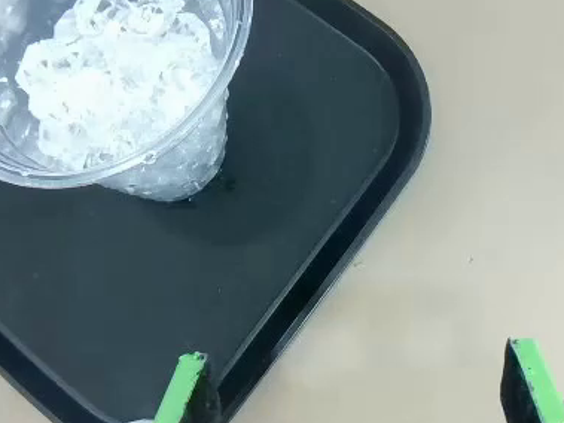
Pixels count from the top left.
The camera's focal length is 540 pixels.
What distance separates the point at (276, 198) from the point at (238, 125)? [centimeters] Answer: about 4.2 cm
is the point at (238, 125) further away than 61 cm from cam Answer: no
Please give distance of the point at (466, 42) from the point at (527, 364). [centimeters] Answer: about 21.4 cm
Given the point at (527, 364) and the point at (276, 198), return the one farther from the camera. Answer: the point at (276, 198)
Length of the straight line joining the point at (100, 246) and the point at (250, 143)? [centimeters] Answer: about 9.3 cm
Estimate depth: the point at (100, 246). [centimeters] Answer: about 26.1 cm
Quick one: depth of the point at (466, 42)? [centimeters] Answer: about 27.6 cm
